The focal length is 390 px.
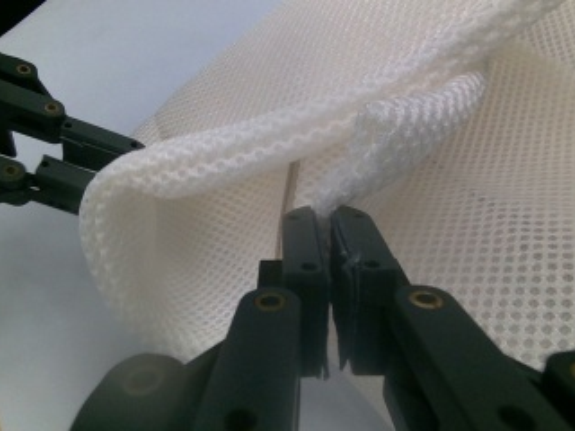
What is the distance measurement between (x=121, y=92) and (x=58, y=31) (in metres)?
0.158

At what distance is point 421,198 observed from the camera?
163 millimetres

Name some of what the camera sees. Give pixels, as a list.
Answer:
- thick mesh hem [394, 117]

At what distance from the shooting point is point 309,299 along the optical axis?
7.8 centimetres

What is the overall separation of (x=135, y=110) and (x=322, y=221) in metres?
0.228

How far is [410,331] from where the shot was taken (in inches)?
2.47

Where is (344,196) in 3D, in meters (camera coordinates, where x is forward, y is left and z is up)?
(0.127, -0.018, 0.006)

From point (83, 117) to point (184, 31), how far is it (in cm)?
10.9

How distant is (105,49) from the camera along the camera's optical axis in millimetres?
354

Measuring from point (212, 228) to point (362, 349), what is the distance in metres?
0.103

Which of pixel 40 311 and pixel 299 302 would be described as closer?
pixel 299 302

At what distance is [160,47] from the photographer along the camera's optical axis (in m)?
0.325

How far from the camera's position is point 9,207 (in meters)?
0.293

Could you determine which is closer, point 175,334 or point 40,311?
point 175,334

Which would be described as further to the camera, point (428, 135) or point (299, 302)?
point (428, 135)

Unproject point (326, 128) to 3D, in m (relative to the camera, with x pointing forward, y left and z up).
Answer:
(0.138, -0.014, 0.031)

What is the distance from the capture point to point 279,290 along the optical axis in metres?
0.074

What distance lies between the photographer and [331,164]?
0.150 meters
